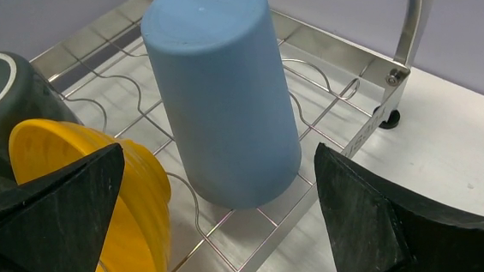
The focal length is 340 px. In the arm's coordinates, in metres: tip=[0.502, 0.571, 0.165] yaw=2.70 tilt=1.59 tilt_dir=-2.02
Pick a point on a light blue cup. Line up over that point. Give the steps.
Light blue cup: at (209, 33)
Where the gripper would land: (251, 259)
Error right in the picture ≈ 0.002 m
Error up in the picture ≈ 0.038 m
Picture right, in the arm's axes = (cos(yaw), sin(yaw)) = (cos(2.70), sin(2.70)) = (-0.904, 0.427)
Picture up, in the arm's axes = (-sin(yaw), cos(yaw)) = (-0.427, -0.904)
Move = error right * picture right + error up * picture up = 0.002 * (-0.904, 0.427) + 0.038 * (-0.427, -0.904) = (-0.018, -0.033) m
New position = tip + move = (0.502, 0.571) + (-0.018, -0.033) = (0.484, 0.538) m
Distance to move = sqrt((-0.018)^2 + (-0.033)^2) = 0.038 m
Already lined up (within 0.02 m)? 0.038 >= 0.02, so no
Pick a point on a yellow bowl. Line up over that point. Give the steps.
Yellow bowl: at (134, 256)
Where the gripper would land: (251, 259)
Error right in the picture ≈ -0.066 m
Error up in the picture ≈ -0.016 m
Picture right, in the arm's axes = (cos(yaw), sin(yaw)) = (cos(2.70), sin(2.70)) = (-0.904, 0.427)
Picture up, in the arm's axes = (-sin(yaw), cos(yaw)) = (-0.427, -0.904)
Move = error right * picture right + error up * picture up = -0.066 * (-0.904, 0.427) + (-0.016) * (-0.427, -0.904) = (0.066, -0.014) m
New position = tip + move = (0.502, 0.571) + (0.066, -0.014) = (0.568, 0.557) m
Distance to move = sqrt(0.066^2 + (-0.014)^2) = 0.067 m
Already lined up (within 0.02 m)? 0.067 >= 0.02, so no
